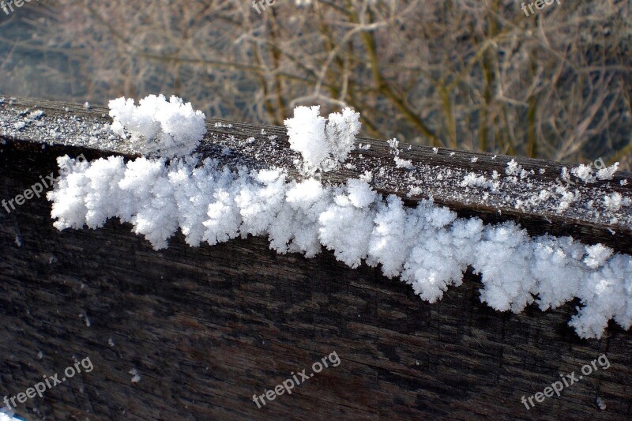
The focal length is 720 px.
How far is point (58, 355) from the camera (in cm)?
42.2
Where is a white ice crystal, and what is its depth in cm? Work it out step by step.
Pixel: (159, 124)
Endpoints: (110, 112), (203, 135)
Size in pixels = sqrt((203 - 110)**2 + (135 - 112)**2) = 96 px
Real size ~ 4.5 cm
Distance = focal length * real size / size in pixels = 720 * 4.5 / 96 = 33.8 cm
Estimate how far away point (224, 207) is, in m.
0.316
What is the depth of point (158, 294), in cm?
37.1
